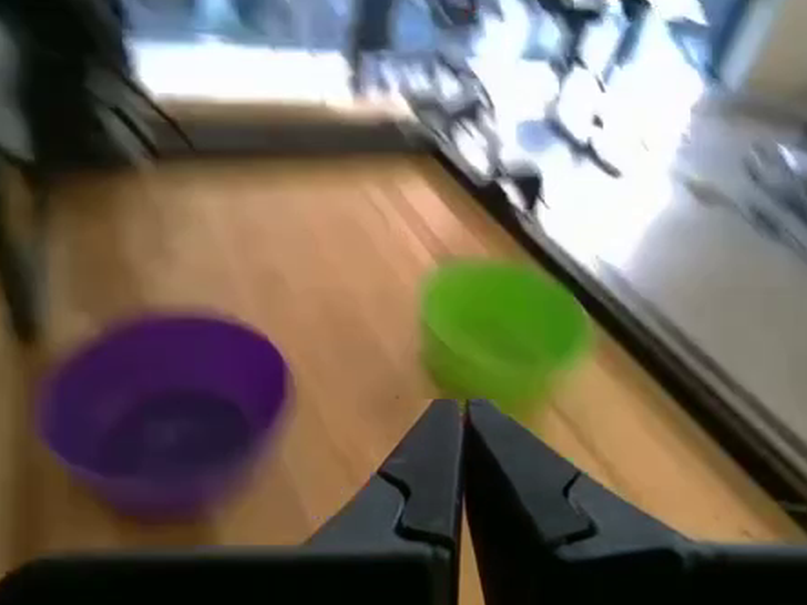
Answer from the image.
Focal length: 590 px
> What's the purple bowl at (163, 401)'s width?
11.6 cm
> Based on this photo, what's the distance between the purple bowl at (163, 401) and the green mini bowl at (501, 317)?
24.3 cm
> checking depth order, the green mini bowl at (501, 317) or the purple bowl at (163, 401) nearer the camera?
The purple bowl
